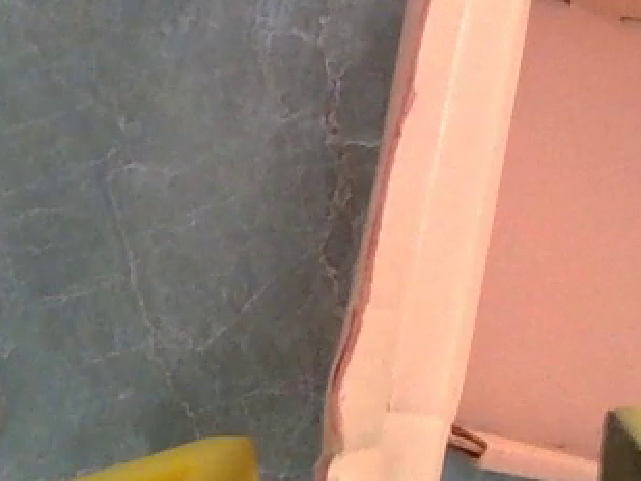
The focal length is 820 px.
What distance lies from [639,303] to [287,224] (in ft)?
0.363

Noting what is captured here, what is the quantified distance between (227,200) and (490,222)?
0.078 metres

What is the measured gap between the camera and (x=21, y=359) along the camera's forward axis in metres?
0.227

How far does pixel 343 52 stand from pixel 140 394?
11.4 cm

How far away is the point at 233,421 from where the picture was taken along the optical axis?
230 millimetres

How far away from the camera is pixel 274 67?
24.6cm

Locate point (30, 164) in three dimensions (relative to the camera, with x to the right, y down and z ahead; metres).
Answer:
(-0.080, -0.022, 0.235)

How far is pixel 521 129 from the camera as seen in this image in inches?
9.85

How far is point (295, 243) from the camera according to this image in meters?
0.239

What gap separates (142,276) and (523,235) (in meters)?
0.112

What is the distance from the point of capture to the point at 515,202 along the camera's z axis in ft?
0.811

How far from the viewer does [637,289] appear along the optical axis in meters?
0.247

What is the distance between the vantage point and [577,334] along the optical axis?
243 millimetres

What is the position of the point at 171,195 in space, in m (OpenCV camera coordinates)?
(-0.042, -0.013, 0.237)

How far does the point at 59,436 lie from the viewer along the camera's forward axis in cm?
22.5

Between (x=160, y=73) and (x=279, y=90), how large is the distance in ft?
0.114

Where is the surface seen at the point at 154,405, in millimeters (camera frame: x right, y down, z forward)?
(-43, 43, 229)

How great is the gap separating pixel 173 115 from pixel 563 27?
127mm
